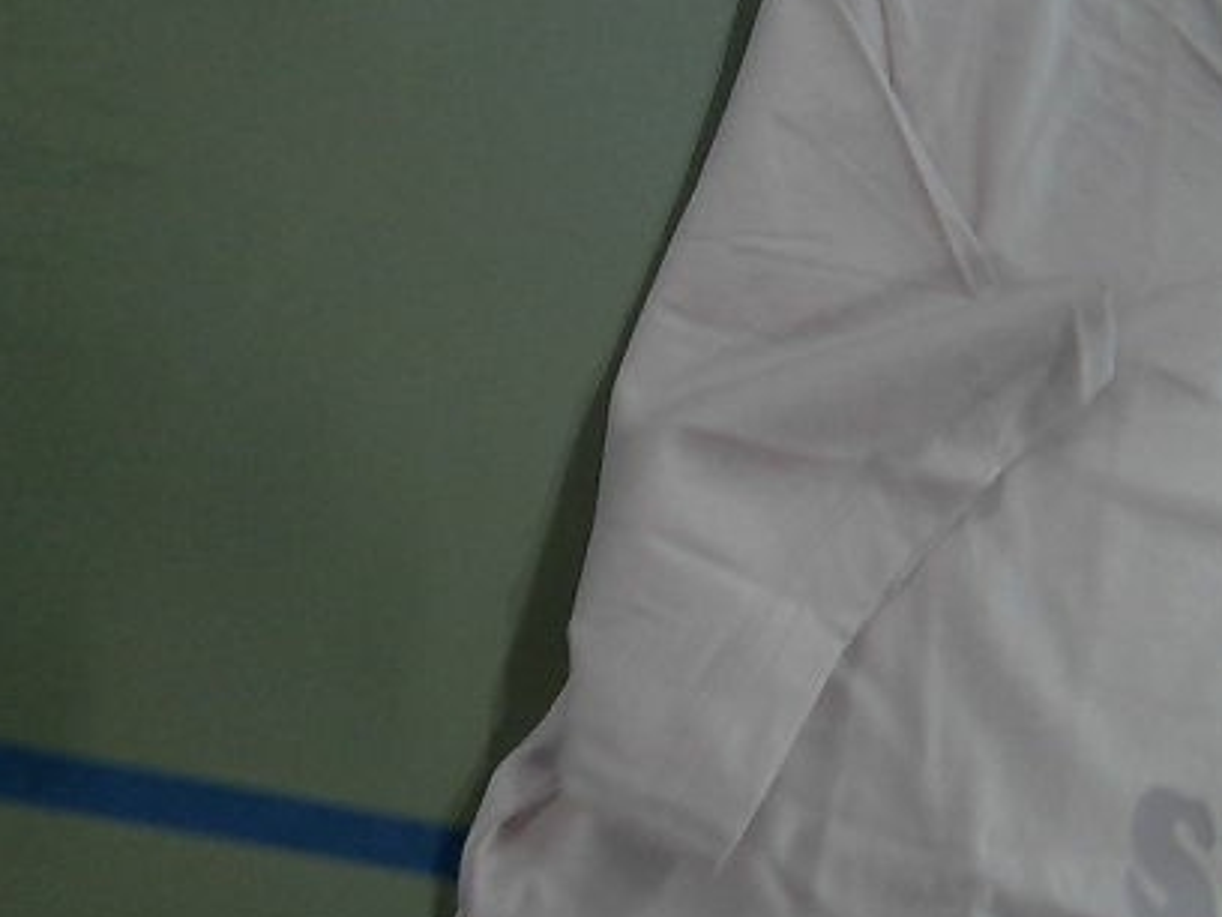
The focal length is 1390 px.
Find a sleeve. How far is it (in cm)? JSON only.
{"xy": [834, 379], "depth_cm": 32.1}
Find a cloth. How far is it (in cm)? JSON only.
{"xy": [1106, 771], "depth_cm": 32.0}
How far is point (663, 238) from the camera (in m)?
0.32
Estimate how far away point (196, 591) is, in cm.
25.9
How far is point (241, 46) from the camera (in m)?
0.29
